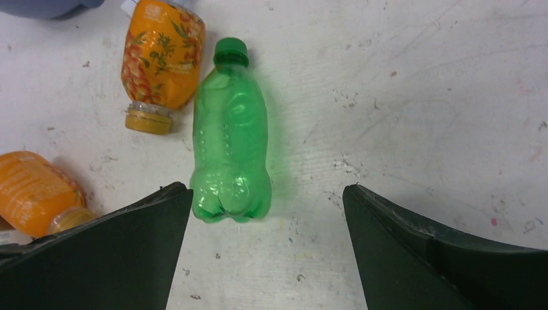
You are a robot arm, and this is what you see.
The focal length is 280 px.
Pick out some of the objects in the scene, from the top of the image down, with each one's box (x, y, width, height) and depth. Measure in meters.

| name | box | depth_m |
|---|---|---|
| orange juice bottle | [121, 0, 85, 135] | 0.243 |
| green plastic bottle | [190, 37, 81, 186] | 0.189 |
| orange juice bottle | [0, 151, 97, 87] | 0.268 |

